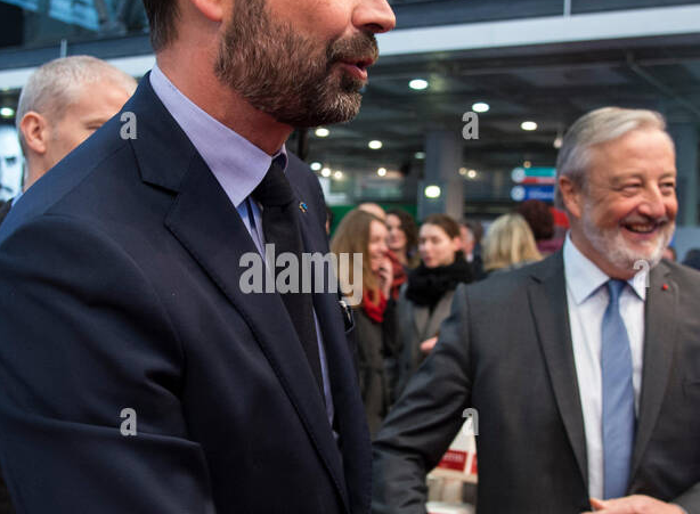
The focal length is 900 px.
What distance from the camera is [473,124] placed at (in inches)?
120

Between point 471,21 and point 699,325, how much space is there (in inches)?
357

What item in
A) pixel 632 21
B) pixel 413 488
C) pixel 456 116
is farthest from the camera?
pixel 456 116

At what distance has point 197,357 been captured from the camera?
98 cm

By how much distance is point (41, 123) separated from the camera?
217cm

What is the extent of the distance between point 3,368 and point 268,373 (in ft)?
0.96

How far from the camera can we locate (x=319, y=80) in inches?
45.7

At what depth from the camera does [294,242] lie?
1.27 meters

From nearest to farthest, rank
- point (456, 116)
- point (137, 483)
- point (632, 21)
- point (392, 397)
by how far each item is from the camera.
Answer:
1. point (137, 483)
2. point (392, 397)
3. point (632, 21)
4. point (456, 116)

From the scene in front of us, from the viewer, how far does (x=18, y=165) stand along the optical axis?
8.21 m

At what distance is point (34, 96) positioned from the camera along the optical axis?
2201 millimetres

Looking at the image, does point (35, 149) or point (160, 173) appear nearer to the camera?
point (160, 173)

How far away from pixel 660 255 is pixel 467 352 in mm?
557

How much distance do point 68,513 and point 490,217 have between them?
72.3 feet

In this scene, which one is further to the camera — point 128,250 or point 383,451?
point 383,451

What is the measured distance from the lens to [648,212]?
2190 mm

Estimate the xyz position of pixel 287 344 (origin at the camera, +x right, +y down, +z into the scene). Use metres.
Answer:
(-0.08, 0.11, 1.08)

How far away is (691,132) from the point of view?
46.5ft

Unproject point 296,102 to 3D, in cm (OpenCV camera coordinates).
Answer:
(-7, -19, 115)

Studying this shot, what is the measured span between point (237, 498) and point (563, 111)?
1393cm

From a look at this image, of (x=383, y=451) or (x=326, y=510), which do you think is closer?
(x=326, y=510)

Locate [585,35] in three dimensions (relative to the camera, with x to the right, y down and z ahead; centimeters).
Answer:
(251, -235, 1007)

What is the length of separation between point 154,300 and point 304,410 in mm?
234
